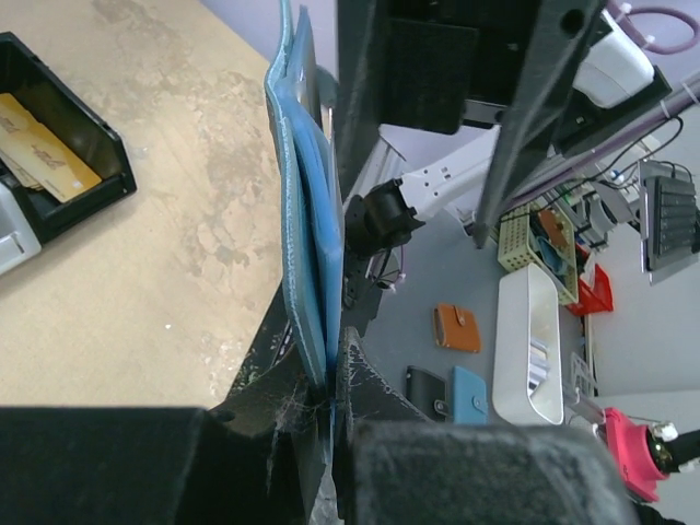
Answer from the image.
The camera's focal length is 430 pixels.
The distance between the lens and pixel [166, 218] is 53 centimetres.
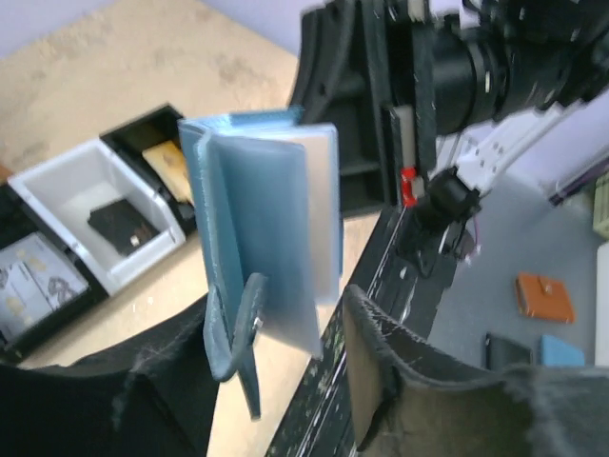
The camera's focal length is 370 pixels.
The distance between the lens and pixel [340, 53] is 16 centimetres.
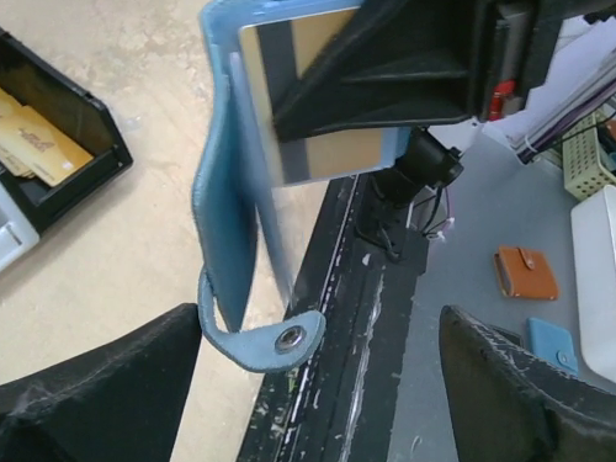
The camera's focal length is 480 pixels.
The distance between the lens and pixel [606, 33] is 71 centimetres.
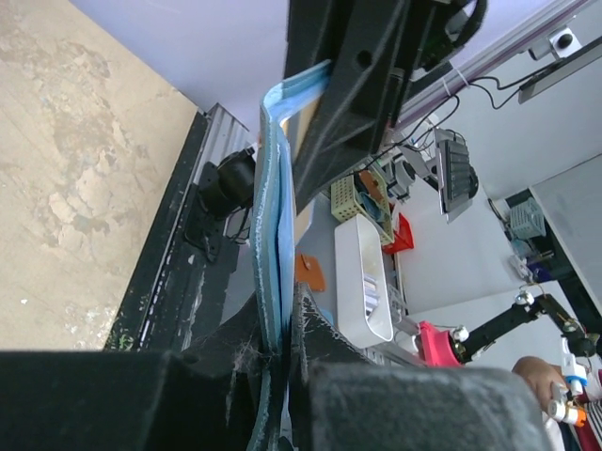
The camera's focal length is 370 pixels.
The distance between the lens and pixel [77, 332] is 42 centimetres.
